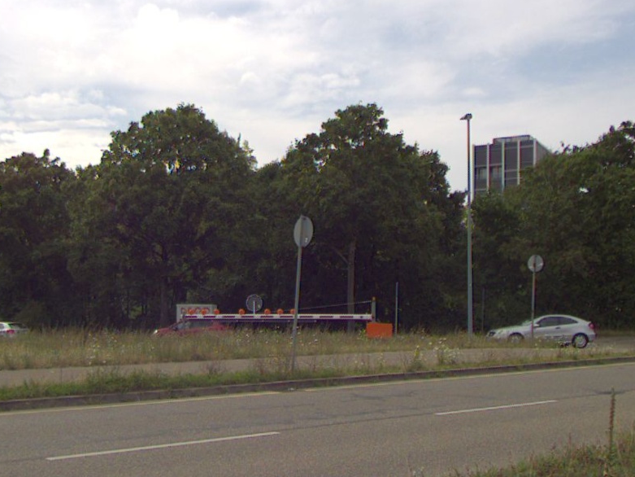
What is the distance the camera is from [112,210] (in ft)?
133

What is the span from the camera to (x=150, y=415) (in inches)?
396

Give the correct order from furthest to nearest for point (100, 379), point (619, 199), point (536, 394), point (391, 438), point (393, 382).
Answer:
point (619, 199) → point (393, 382) → point (536, 394) → point (100, 379) → point (391, 438)

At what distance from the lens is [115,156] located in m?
44.1

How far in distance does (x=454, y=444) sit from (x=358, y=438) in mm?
978

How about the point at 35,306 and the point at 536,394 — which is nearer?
the point at 536,394

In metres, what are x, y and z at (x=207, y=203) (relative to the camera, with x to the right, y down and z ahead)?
(-5.54, -1.71, 40.00)

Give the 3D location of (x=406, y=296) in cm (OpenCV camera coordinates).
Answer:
(579, 385, 5615)

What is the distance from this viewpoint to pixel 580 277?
153 ft

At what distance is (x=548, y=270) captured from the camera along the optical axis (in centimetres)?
4578

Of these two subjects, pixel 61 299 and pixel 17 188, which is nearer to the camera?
pixel 17 188

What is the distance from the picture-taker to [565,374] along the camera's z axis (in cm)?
1737

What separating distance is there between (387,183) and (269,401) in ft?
109

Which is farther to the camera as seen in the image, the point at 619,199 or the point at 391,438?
the point at 619,199

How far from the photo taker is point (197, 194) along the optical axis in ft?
134

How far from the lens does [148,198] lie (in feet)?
135

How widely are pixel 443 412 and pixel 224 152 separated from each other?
33523 mm

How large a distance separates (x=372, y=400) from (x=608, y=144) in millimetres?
44121

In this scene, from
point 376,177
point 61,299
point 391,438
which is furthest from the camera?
point 61,299

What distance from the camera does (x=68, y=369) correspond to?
1450 cm

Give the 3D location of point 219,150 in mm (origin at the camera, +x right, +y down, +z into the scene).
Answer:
(-5301, -4565, 42893)

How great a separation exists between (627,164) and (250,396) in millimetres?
44437

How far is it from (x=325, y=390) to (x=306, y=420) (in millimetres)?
3677
